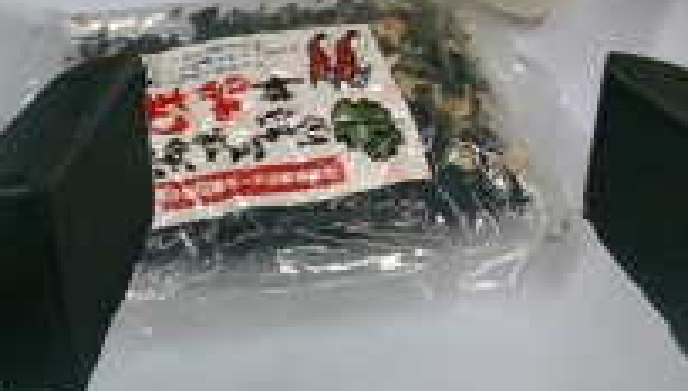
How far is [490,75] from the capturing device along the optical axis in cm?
35.7

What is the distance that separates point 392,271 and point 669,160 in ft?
0.67

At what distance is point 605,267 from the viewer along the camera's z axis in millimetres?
311

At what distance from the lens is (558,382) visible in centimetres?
27.9

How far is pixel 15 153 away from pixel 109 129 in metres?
0.01

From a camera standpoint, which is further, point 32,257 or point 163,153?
point 163,153

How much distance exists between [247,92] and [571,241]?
0.15m

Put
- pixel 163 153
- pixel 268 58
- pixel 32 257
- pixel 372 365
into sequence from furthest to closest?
pixel 268 58, pixel 163 153, pixel 372 365, pixel 32 257

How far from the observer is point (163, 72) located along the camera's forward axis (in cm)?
32.9

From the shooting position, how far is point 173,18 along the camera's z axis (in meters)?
0.36

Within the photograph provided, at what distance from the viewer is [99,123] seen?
8.7 cm

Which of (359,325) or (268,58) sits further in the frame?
(268,58)

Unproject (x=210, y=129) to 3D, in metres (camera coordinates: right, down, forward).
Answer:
(-0.056, -0.028, 0.305)

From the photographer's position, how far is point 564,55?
39.0 centimetres

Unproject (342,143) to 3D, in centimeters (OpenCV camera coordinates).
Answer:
(-0.1, -2.2, 30.4)

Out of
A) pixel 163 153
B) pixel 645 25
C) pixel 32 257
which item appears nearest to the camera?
pixel 32 257

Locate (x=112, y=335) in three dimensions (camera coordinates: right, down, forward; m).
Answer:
(-0.084, 0.051, 0.270)

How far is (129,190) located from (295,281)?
0.19 m

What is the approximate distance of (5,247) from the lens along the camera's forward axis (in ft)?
0.24

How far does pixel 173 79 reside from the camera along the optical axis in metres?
0.33

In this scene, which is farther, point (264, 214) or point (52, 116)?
point (264, 214)

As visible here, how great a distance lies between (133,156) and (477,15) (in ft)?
1.06

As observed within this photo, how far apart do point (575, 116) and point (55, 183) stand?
32.4cm
